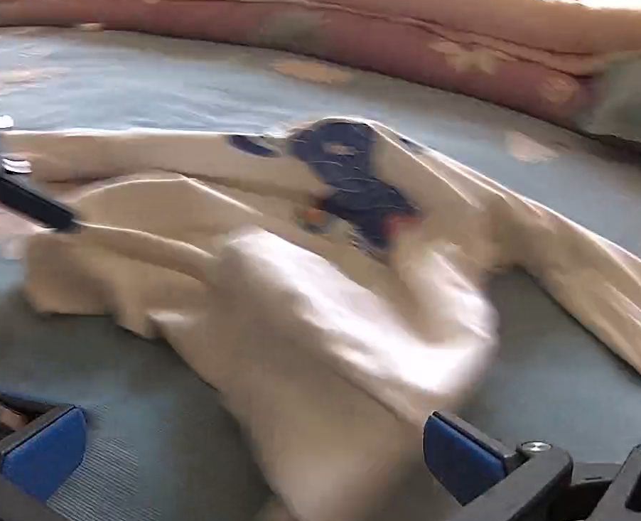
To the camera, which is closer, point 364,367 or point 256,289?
point 364,367

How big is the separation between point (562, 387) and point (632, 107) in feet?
2.169

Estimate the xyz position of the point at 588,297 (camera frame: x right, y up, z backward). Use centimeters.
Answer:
(19.7, -2.4, -35.2)

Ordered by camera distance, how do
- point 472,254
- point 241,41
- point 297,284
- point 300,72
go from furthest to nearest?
point 241,41
point 300,72
point 472,254
point 297,284

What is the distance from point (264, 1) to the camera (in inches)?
39.59

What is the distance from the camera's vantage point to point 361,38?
0.957 metres

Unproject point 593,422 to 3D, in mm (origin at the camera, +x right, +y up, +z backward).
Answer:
(161, -90, -268)

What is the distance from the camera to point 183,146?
0.395 m

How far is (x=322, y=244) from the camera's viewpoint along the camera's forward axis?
345 mm

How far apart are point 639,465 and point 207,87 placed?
2.366ft

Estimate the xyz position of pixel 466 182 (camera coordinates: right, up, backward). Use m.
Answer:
(0.105, 0.056, -0.365)

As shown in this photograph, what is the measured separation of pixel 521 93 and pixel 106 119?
0.710 meters

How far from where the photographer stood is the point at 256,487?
0.209 meters

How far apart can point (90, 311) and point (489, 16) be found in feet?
2.964

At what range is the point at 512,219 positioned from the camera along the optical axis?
380 mm

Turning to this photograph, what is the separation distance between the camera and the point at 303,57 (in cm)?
98.3

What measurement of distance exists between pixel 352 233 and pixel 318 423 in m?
0.185

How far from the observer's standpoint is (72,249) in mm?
271

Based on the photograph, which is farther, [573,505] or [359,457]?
[359,457]

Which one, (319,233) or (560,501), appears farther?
(319,233)

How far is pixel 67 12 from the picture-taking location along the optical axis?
1.118 meters

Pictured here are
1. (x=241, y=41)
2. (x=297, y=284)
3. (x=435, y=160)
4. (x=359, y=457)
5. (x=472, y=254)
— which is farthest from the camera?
(x=241, y=41)

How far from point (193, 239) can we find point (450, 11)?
2.696 feet
